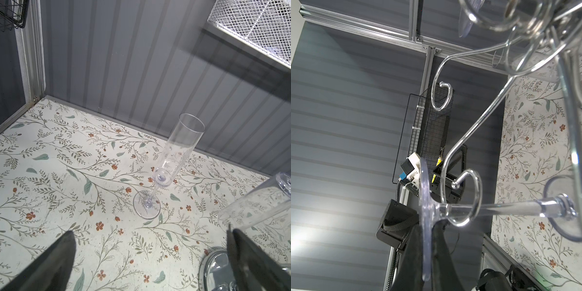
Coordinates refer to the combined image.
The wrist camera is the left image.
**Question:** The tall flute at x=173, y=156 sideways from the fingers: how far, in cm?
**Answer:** 4.0 to the right

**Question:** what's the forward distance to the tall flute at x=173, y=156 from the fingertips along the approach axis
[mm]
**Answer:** 183

